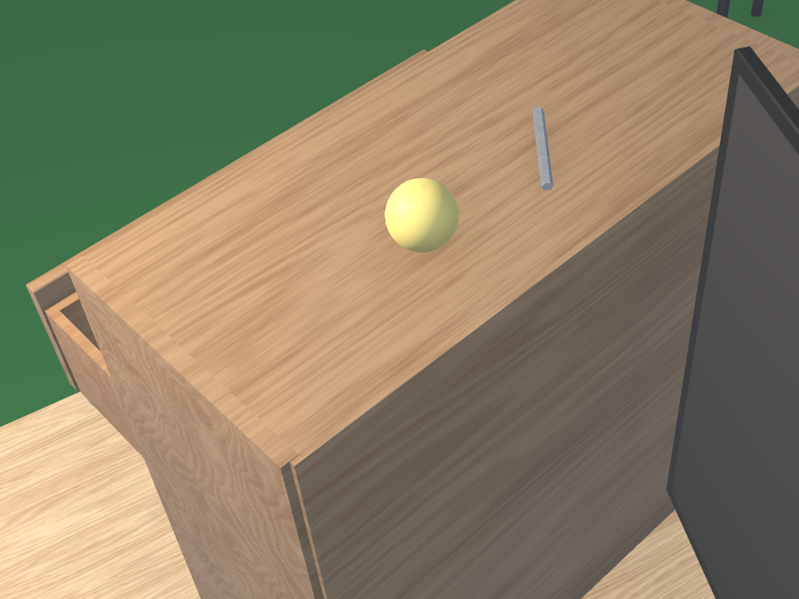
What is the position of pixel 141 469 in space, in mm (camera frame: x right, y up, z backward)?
(-234, -154, -1032)

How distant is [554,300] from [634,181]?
0.09 meters

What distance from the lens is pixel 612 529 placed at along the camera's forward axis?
87.6 cm

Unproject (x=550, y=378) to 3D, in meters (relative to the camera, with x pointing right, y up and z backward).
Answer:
(0.088, -0.047, -0.668)

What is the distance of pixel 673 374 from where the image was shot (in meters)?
0.80

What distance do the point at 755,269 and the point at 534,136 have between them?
0.17 meters

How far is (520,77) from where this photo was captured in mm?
725

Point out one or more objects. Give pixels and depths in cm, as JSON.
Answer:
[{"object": "ball", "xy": [422, 215], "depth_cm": 59.3}]

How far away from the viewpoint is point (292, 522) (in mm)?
565

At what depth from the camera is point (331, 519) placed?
0.58m

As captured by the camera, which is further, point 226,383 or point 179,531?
point 179,531

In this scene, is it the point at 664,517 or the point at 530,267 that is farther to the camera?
the point at 664,517

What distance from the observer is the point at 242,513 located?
635 mm

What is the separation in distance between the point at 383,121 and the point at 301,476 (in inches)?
10.16

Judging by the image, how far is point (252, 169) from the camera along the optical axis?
2.240 feet

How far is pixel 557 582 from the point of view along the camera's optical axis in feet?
2.79

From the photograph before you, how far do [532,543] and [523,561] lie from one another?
0.02 meters

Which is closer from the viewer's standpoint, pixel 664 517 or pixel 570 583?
pixel 570 583
